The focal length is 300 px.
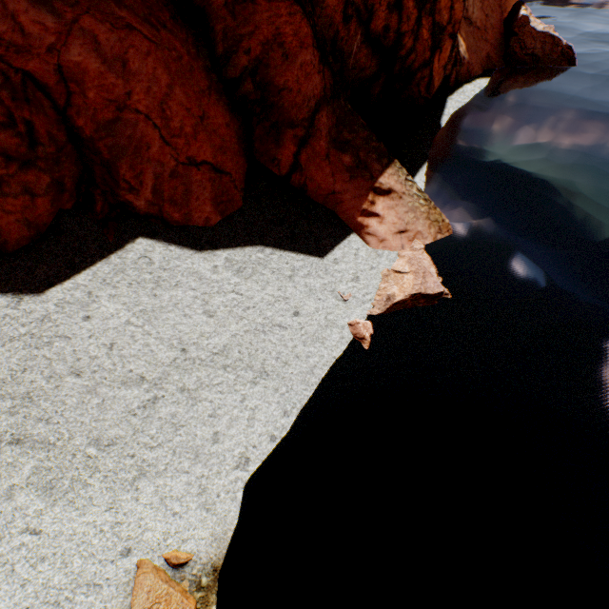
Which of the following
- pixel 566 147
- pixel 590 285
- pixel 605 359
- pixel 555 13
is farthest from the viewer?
pixel 555 13

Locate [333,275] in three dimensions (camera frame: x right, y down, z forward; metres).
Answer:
(0.90, -0.90, 9.46)

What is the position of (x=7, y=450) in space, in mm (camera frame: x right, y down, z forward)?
(-5741, 2820, 5879)

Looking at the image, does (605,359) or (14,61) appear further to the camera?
(605,359)

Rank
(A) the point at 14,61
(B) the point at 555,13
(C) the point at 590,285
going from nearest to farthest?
1. (A) the point at 14,61
2. (C) the point at 590,285
3. (B) the point at 555,13

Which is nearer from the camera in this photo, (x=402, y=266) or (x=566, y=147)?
(x=402, y=266)

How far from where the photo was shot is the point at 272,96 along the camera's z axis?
1006cm

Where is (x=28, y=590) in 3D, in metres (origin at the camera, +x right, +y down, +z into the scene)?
(-4.55, 4.71, 5.01)

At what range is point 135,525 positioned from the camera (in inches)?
224

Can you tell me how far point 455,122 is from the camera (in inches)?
654

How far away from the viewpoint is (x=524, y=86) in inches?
771

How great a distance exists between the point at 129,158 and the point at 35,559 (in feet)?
28.5

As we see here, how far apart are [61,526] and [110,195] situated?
7.42 meters

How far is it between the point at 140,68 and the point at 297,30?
16.9ft

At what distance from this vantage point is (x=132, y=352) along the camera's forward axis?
277 inches

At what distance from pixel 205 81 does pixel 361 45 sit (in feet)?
26.4

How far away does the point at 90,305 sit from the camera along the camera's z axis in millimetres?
7191

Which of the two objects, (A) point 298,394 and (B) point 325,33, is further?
(B) point 325,33

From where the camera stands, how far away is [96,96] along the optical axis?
25.2ft

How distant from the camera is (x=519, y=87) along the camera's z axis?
64.0ft

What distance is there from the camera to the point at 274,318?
835cm

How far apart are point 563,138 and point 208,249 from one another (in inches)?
731

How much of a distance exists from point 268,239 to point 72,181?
526cm
